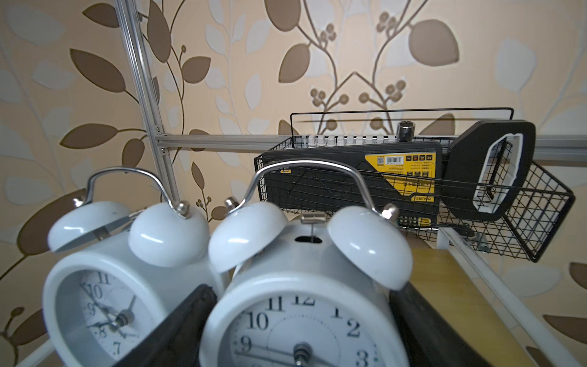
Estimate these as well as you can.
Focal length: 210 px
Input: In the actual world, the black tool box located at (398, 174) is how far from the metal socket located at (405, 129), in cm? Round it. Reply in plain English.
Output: It's about 6 cm.
